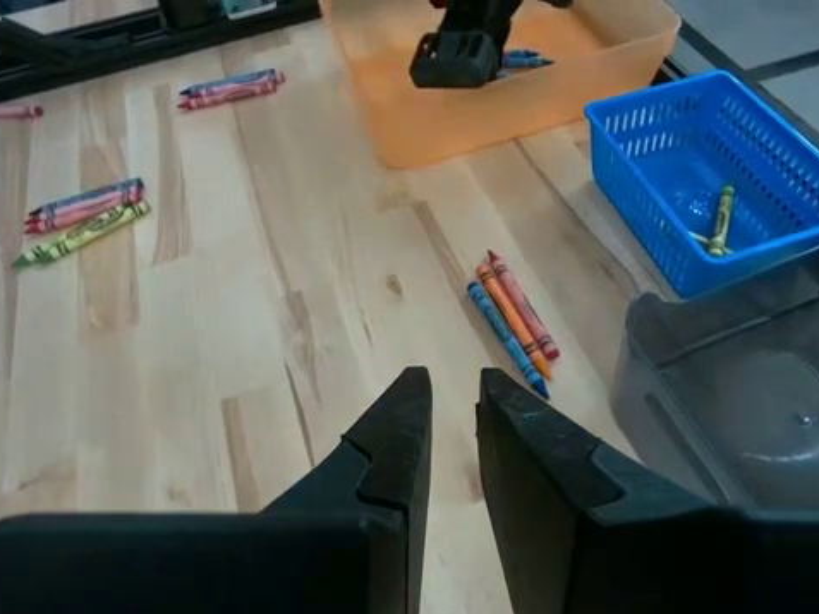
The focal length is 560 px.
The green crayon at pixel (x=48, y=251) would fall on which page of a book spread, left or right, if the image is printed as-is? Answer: left
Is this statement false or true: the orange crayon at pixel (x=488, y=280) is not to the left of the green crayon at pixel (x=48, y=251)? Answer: true
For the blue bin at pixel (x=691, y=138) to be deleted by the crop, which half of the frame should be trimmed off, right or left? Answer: right
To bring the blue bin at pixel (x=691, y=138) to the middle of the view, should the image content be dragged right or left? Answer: left
